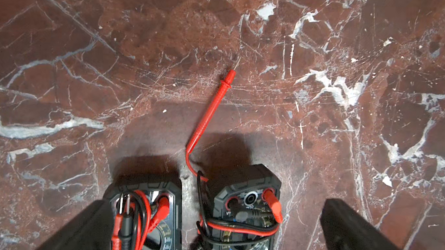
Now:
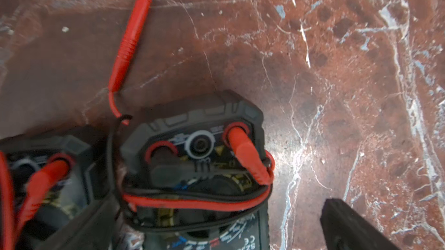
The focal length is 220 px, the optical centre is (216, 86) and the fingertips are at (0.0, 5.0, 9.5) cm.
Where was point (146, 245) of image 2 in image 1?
out of view
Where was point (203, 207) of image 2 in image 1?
[249, 233]
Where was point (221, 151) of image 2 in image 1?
[259, 202]
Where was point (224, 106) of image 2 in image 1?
[264, 178]
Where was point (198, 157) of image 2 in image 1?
[248, 205]
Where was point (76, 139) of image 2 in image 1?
[172, 184]
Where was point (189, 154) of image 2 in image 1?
[244, 203]
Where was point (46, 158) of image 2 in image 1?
[156, 195]
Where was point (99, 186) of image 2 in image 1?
[180, 213]
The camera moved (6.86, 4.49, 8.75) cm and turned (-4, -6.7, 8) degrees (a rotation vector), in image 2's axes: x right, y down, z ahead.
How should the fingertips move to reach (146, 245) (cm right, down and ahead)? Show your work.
Same point in image 1: out of view, so can't triangulate
Depth by eye ≈ 10.4 cm
Right of the camera ≈ -3.3 cm
Down from the camera ≈ 7.1 cm
From the fingertips = (right, down, depth) - fingertips = (-3.3, 7.1, 10.4) - (0.0, 5.0, 9.5) = (-3.3, 2.1, 0.9) cm
Is that point where the fingertips would close? no
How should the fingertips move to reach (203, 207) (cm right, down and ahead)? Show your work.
Same point in image 1: (249, 233)
Lens distortion: small
With the camera's turn undone = (249, 233) rotated by (4, 6.7, -8) degrees = (293, 208)
Shift in x = 293 - 203 = 90 px
Pixels from centre = 293 - 216 = 77 px
Depth = (focal length · move right - pixels from centre · move ahead) / shift = (220 · 6.86 - 77 · 8.75) / 90 = (1509.2 - 673.75) / 90 = 835.45 / 90 = 9.3 cm
Right of the camera ≈ -0.5 cm
Down from the camera ≈ 4.8 cm
From the fingertips = (right, down, depth) - fingertips = (-0.5, 4.8, 9.3) - (0.0, 5.0, 9.5) = (-0.5, -0.2, -0.2) cm
Is that point where the fingertips would close? yes
